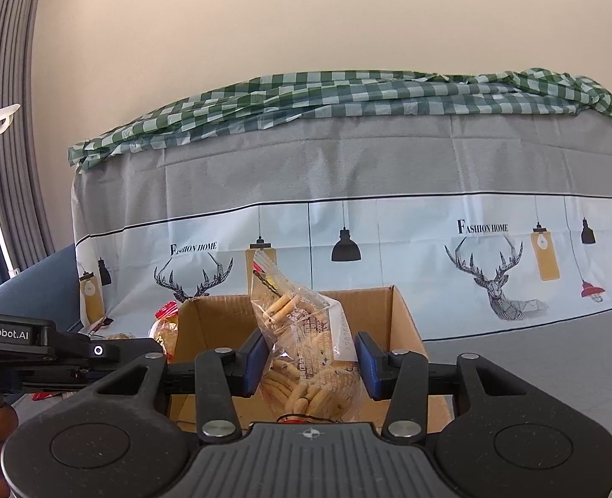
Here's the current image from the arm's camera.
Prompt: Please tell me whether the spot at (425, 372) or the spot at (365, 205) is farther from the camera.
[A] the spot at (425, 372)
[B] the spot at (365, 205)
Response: B

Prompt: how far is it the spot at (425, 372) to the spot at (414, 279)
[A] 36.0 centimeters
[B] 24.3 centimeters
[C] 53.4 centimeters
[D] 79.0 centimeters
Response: C

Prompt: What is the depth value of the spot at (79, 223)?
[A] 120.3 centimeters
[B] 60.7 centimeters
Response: B

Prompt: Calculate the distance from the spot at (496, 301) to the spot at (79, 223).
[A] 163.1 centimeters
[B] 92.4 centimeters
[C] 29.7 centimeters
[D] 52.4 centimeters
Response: B

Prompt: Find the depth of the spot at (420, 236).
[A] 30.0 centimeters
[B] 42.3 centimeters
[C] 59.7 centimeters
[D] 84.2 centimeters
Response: C

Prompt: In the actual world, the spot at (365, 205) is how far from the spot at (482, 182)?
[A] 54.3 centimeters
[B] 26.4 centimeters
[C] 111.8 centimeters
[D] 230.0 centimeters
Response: B

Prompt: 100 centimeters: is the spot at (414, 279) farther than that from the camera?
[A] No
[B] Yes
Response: A

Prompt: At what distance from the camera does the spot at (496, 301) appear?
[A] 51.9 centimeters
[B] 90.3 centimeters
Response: A

